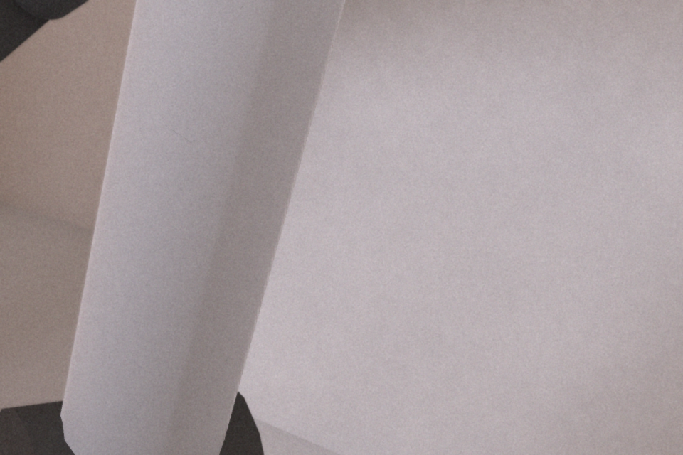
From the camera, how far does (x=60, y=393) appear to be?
3106 millimetres

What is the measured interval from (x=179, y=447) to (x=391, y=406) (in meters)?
0.317

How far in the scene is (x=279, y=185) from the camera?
18.68 inches

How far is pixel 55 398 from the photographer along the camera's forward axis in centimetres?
308.4

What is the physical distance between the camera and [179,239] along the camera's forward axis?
47.4 cm

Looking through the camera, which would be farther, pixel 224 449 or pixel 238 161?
pixel 224 449

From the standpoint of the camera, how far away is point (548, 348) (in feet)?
2.524

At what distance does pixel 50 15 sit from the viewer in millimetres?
742

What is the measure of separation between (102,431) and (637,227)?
29.2 centimetres

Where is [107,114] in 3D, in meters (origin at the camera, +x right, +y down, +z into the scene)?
(-0.549, -0.267, 3.891)

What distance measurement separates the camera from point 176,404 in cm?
51.6

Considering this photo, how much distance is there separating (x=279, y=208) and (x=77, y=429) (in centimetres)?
11.3

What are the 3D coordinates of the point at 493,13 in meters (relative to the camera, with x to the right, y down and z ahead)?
(0.069, -0.097, 0.750)

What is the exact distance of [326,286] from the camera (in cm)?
84.9

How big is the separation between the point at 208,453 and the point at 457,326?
27.5 centimetres

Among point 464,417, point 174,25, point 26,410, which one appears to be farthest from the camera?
point 464,417

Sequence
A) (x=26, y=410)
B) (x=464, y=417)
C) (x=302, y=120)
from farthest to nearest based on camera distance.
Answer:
(x=464, y=417), (x=26, y=410), (x=302, y=120)

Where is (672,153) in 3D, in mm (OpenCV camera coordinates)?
(141, -32, 707)

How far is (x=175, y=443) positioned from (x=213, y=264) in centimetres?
7.8

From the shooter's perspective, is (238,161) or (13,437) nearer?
(238,161)

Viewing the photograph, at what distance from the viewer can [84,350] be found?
52.1 centimetres

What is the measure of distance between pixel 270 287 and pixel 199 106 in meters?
0.435
